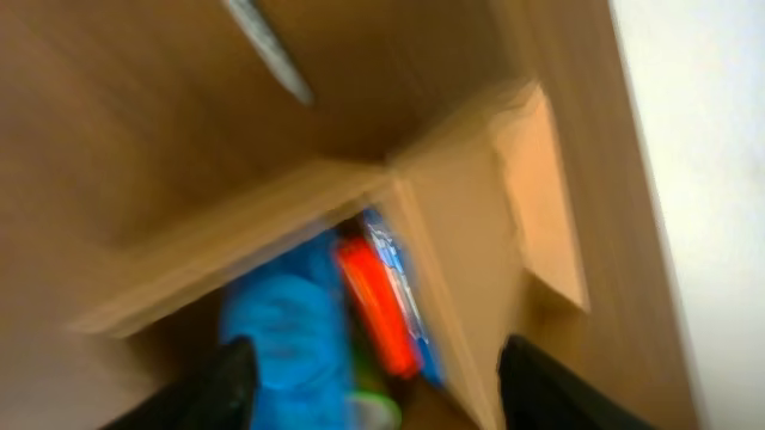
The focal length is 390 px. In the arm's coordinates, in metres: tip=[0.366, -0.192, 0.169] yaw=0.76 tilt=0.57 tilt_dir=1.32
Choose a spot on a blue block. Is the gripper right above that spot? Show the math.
Blue block: pixel (287, 329)
Where the gripper would land: (268, 245)
Error right in the picture ≈ 0.003 m
Error up in the picture ≈ -0.039 m
Picture right, in the arm's axes = (cos(yaw), sin(yaw)) = (cos(0.76), sin(0.76)) = (0.725, 0.689)
Picture up, in the arm's axes = (-sin(yaw), cos(yaw)) = (-0.689, 0.725)
Move = error right × picture right + error up × picture up = 0.003 × (0.725, 0.689) + (-0.039) × (-0.689, 0.725) = (0.029, -0.026) m
New position = tip + move = (0.366, -0.192) + (0.029, -0.026) = (0.395, -0.218) m
Length of the move = √(0.029² + (-0.026)²) = 0.039 m
Lined up (within 0.02 m)? 0.039 ≥ 0.02, so no
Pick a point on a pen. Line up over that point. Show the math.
Pen: pixel (269, 50)
Where the gripper would land: (268, 245)
Error right in the picture ≈ 0.014 m
Error up in the picture ≈ 0.108 m
Picture right, in the arm's axes = (cos(yaw), sin(yaw)) = (cos(0.76), sin(0.76)) = (0.725, 0.689)
Picture up, in the arm's axes = (-sin(yaw), cos(yaw)) = (-0.689, 0.725)
Move = error right × picture right + error up × picture up = 0.014 × (0.725, 0.689) + 0.108 × (-0.689, 0.725) = (-0.064, 0.088) m
New position = tip + move = (0.366, -0.192) + (-0.064, 0.088) = (0.302, -0.104) m
Length of the move = √((-0.064)² + 0.088²) = 0.109 m
Lined up already (within 0.02 m)? 0.109 ≥ 0.02, so no
